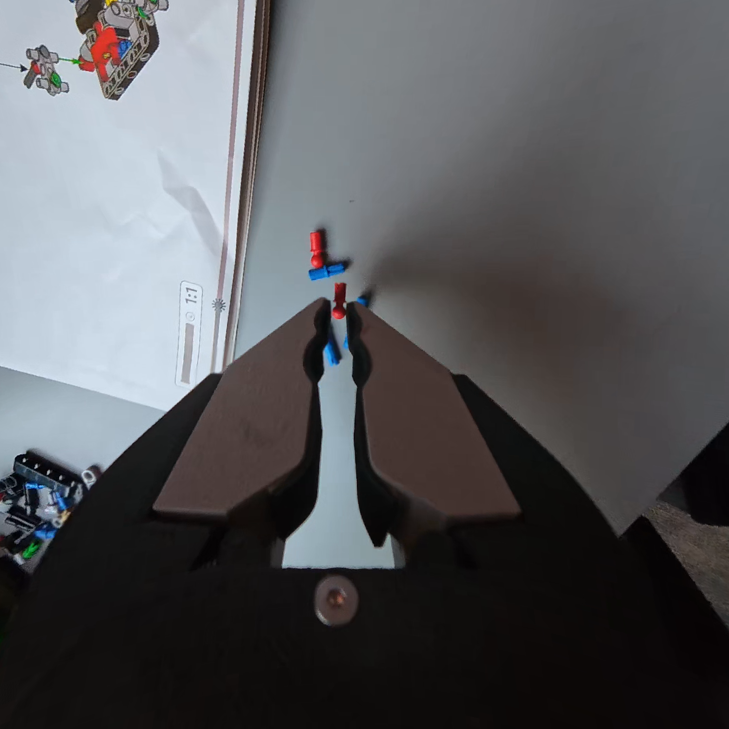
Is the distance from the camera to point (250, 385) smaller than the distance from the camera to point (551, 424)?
Yes
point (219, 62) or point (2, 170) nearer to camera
Point (219, 62)
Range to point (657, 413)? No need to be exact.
Approximately 7 inches
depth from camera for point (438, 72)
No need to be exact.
Approximately 5 inches
